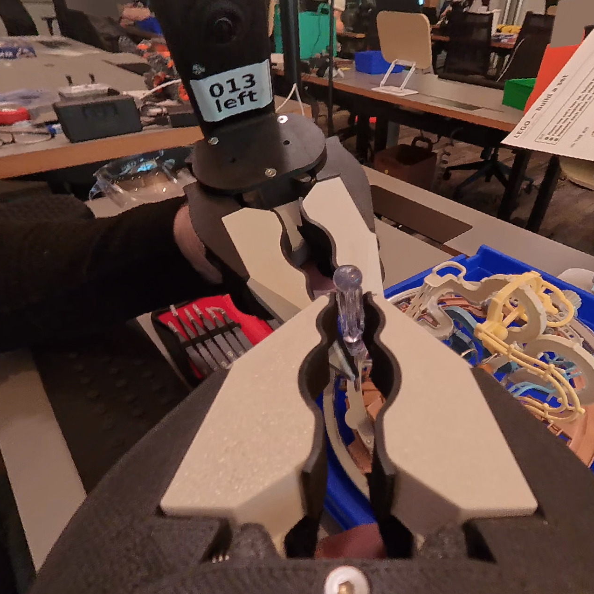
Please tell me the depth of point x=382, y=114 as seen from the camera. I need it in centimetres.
227.5cm
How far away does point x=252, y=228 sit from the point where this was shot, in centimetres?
19.0cm
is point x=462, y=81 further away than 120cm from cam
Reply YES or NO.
YES
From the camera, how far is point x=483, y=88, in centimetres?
222.1cm
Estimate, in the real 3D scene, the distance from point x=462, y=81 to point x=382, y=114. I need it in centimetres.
61.2cm
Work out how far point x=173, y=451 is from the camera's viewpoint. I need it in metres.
0.074m
